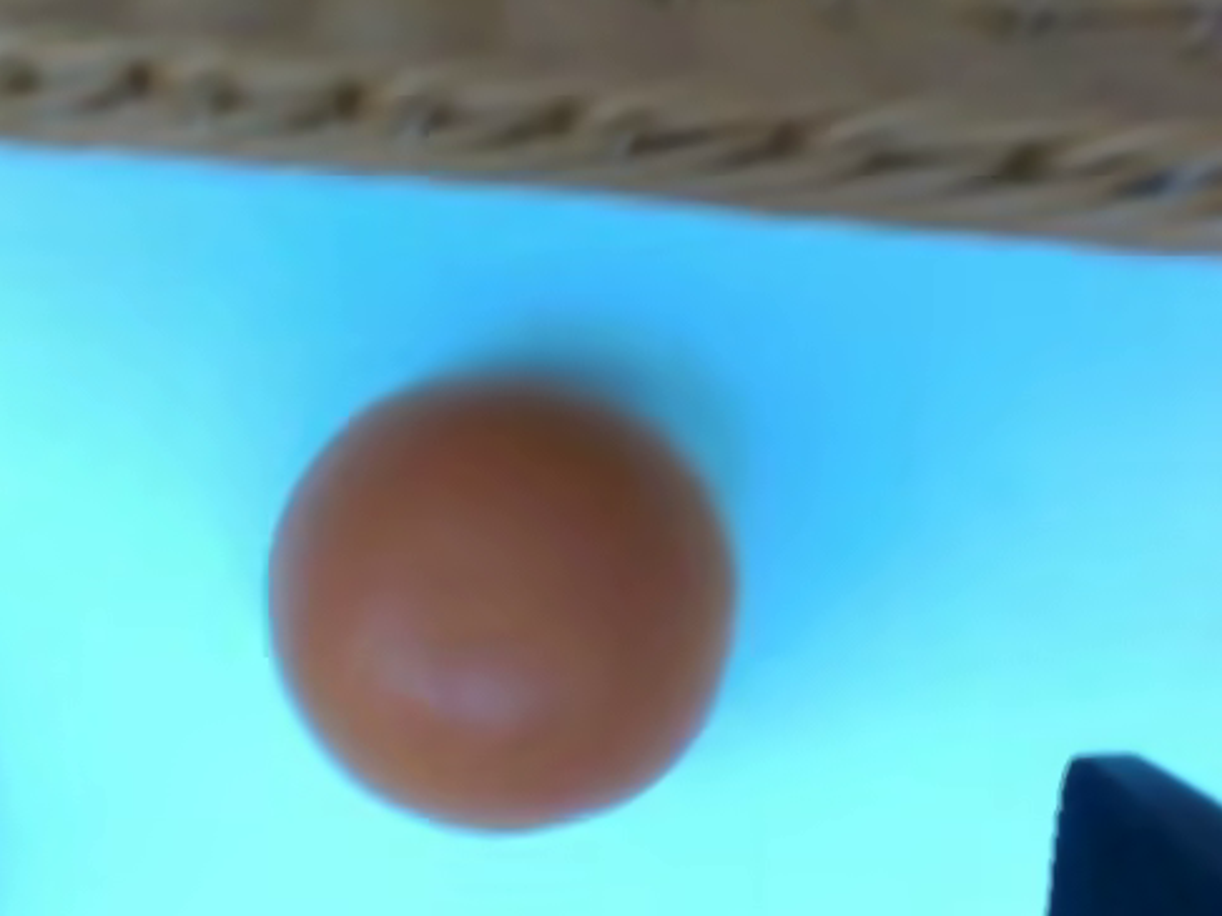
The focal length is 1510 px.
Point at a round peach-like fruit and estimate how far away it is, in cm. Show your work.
Position in the image: (503, 598)
Edge pixels: (272, 603), (731, 603)
Size in pixels = 731 - 272 = 459 px
Actual size ≈ 6.4 cm
Depth = focal length · actual size / size in pixels = 1510 · 6.4 / 459 = 21.1 cm
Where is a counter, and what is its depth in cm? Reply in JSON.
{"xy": [6, 410], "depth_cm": 24.4}
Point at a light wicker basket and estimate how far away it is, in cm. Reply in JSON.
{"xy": [430, 94], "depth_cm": 17.0}
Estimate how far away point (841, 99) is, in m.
0.171
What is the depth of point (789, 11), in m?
0.205
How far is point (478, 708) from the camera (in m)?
0.192
